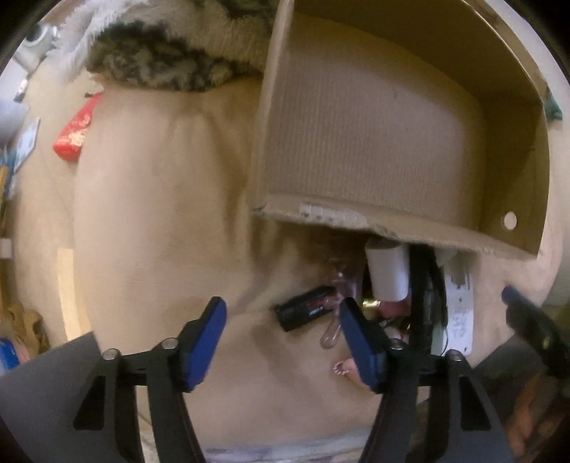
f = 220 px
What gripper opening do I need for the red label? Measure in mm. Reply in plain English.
Around 21 mm, I'd say.
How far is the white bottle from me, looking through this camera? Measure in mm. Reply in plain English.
Around 132 mm.
